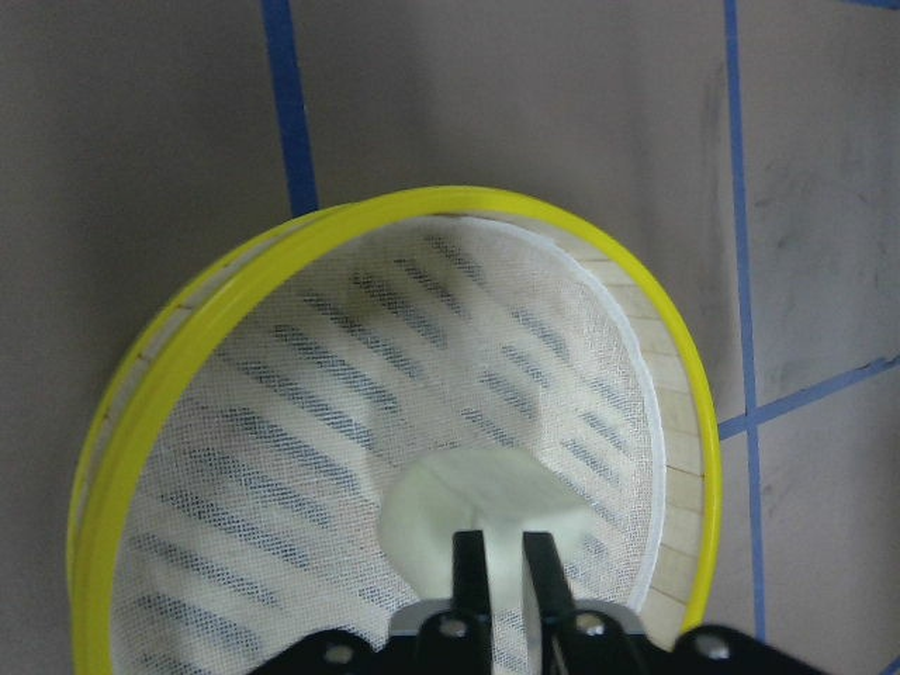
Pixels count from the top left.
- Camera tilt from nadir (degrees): 32
